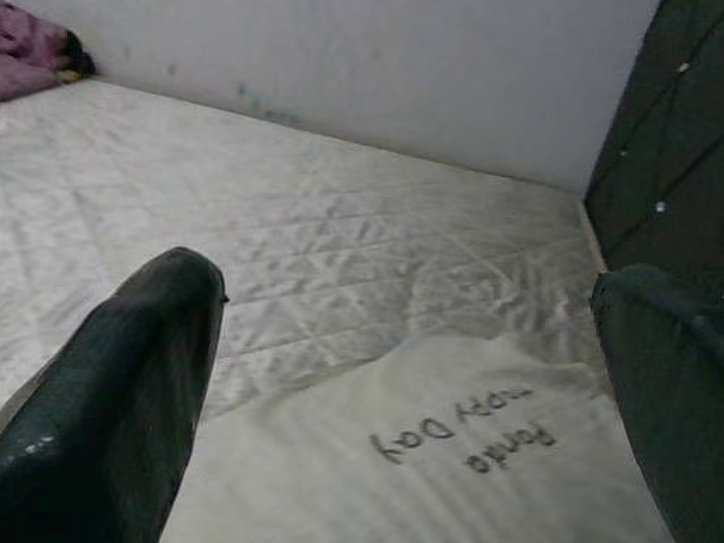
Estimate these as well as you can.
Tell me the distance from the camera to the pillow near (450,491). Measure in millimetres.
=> about 353 millimetres
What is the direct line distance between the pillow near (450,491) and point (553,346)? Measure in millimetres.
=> about 466 millimetres
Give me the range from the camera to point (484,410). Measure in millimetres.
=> about 423 millimetres
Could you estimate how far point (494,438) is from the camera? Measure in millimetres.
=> about 398 millimetres
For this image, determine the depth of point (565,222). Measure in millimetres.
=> about 1099 millimetres
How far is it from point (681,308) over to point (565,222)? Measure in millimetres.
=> about 1083 millimetres
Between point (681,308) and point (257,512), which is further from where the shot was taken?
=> point (257,512)
